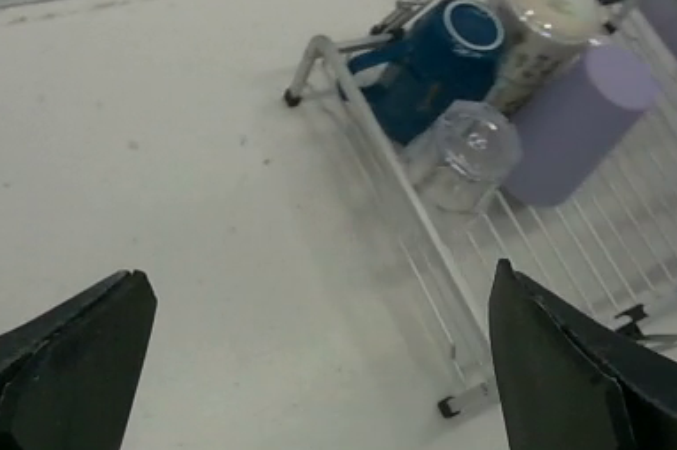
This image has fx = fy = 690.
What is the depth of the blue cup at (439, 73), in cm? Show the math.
Real span ≈ 6.1 cm
Endpoints: (413, 27), (455, 99)
Span in pixels = √((455 − 413)² + (99 − 27)²) = 83 px
Distance from the camera = focal length × real span / span in pixels = 690 × 6.1 / 83 = 50.7 cm
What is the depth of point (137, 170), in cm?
54.0
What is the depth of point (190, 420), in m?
0.466
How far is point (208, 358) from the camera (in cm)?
48.9
